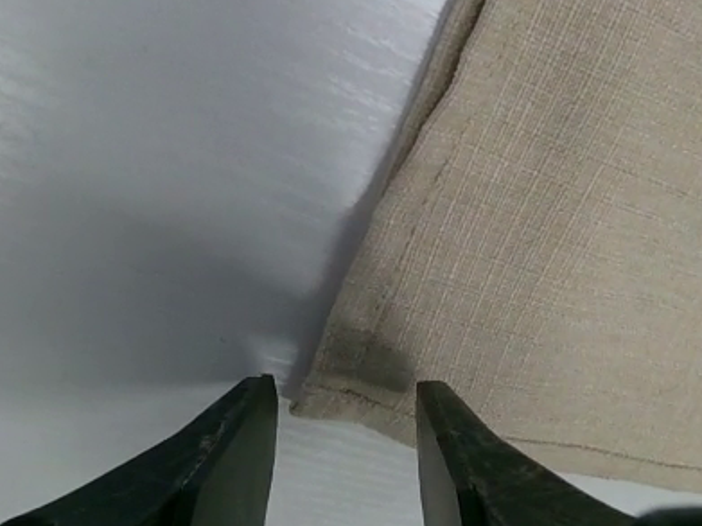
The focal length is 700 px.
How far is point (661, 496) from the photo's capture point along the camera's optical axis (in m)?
0.210

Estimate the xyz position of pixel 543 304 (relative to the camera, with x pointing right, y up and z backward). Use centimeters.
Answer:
(4.5, -1.0, -16.2)

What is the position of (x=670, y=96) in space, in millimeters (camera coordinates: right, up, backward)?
(66, 34, -146)

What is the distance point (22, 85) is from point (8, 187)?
0.059ft

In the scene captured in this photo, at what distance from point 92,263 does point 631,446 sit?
0.150 meters

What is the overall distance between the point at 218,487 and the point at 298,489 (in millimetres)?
80

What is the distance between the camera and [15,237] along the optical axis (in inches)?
5.03

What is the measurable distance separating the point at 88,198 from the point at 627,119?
0.351 ft

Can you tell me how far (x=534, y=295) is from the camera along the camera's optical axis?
0.160 m

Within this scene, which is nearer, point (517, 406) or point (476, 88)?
point (476, 88)

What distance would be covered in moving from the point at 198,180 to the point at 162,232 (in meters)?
0.012

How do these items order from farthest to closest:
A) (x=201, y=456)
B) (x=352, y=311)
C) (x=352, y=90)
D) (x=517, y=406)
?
1. (x=517, y=406)
2. (x=352, y=311)
3. (x=352, y=90)
4. (x=201, y=456)

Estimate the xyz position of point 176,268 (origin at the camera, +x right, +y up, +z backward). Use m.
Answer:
(-0.034, -0.001, -0.138)

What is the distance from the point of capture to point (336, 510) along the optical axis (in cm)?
17.7

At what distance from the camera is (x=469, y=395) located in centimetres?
16.9

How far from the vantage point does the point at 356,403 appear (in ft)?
0.529

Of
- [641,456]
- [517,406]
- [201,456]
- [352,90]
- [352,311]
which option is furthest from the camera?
[641,456]

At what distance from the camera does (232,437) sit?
0.351 feet

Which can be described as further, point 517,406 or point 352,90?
point 517,406

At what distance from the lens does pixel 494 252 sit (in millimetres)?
153

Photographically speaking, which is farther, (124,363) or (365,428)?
(365,428)

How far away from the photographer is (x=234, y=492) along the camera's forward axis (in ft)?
0.348

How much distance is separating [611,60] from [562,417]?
0.298 feet
